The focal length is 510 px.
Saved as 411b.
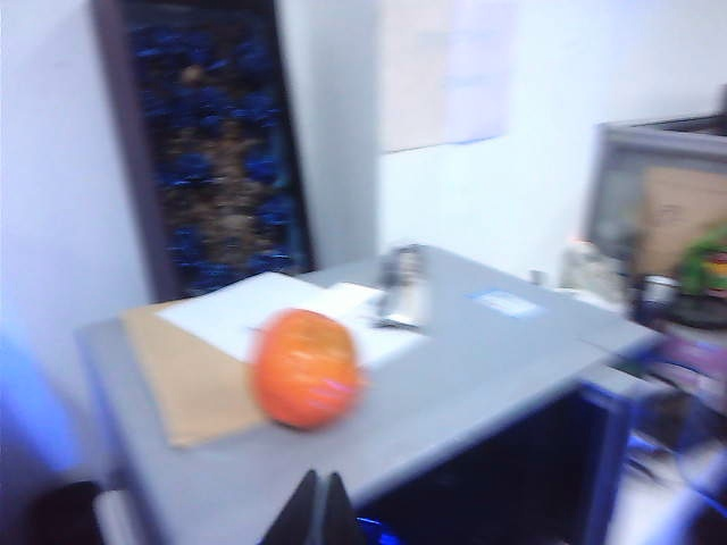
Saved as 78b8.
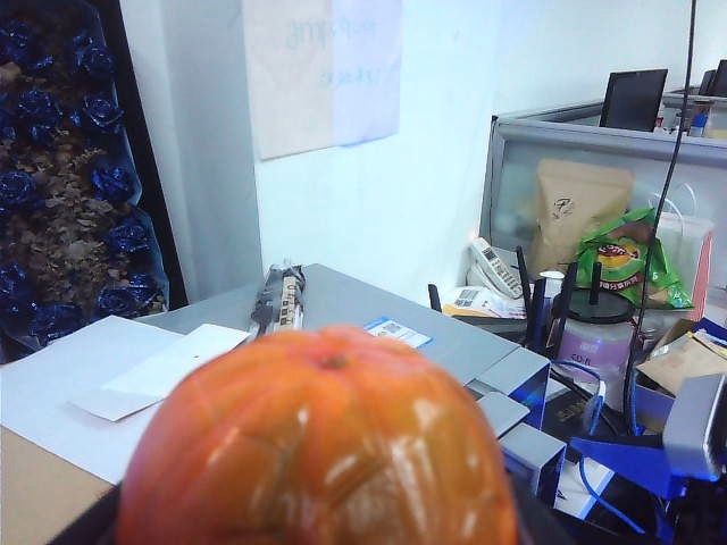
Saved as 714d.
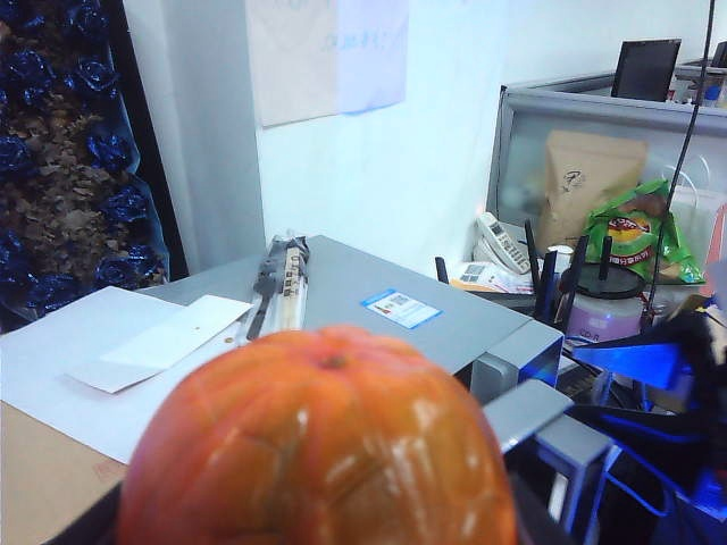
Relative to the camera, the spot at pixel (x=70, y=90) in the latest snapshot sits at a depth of 57.1 centimetres.
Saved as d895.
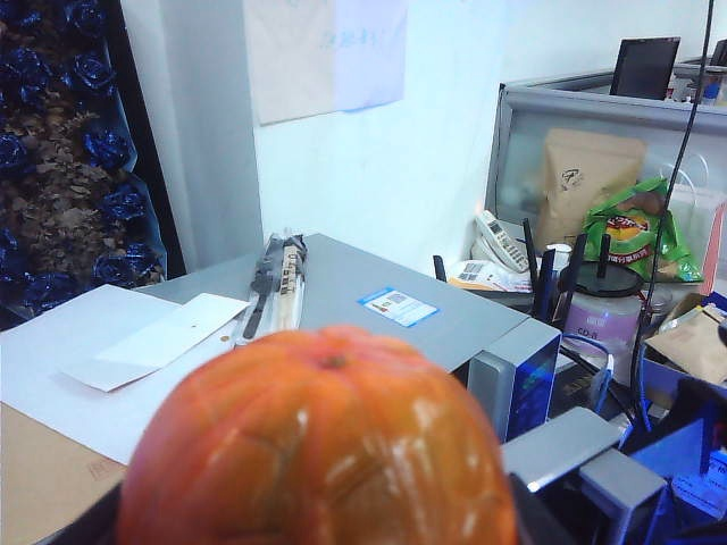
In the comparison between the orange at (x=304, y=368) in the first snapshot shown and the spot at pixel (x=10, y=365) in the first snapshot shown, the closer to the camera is the orange at (x=304, y=368) in the first snapshot shown.
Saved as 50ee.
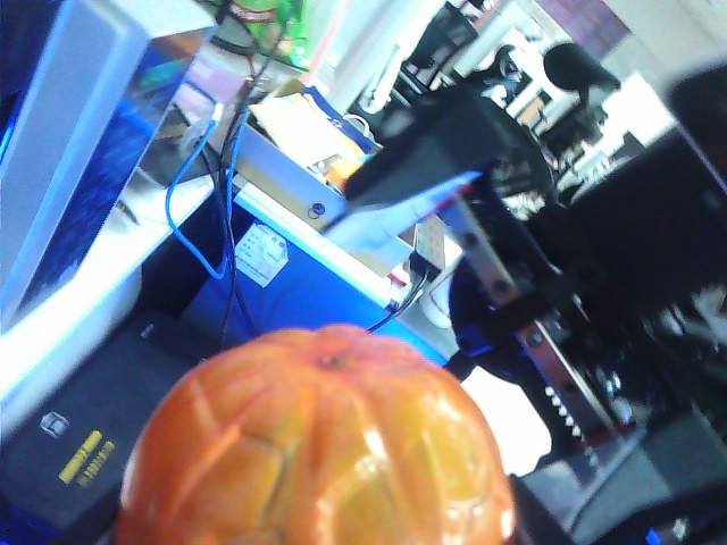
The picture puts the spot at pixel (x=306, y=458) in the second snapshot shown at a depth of 6.7 centimetres.
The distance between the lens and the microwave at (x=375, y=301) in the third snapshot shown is 47.9 centimetres.
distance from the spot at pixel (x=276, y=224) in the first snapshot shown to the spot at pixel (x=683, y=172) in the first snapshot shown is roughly 87.8 centimetres
